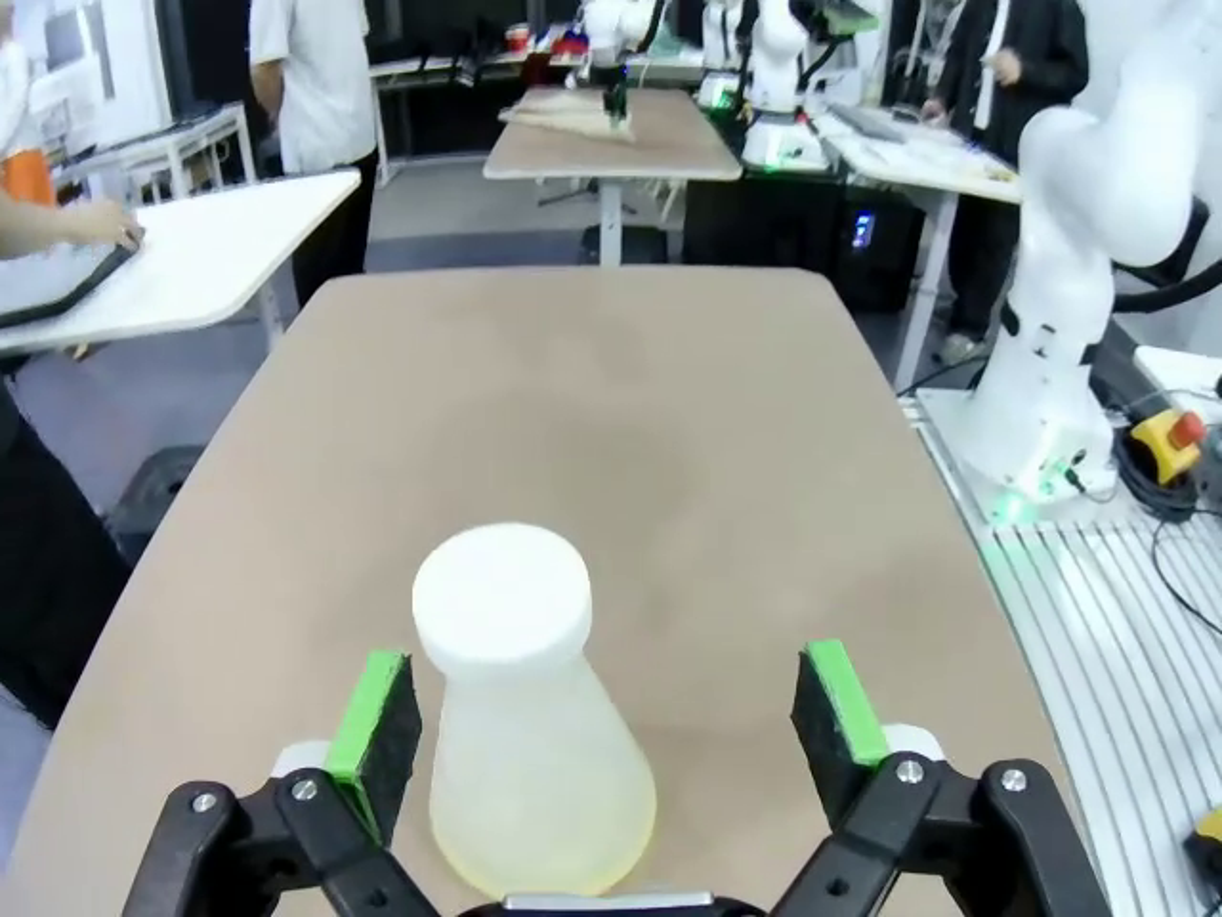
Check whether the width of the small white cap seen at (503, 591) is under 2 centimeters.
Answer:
no
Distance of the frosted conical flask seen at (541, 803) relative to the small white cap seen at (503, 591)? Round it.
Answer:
approx. 8 centimeters
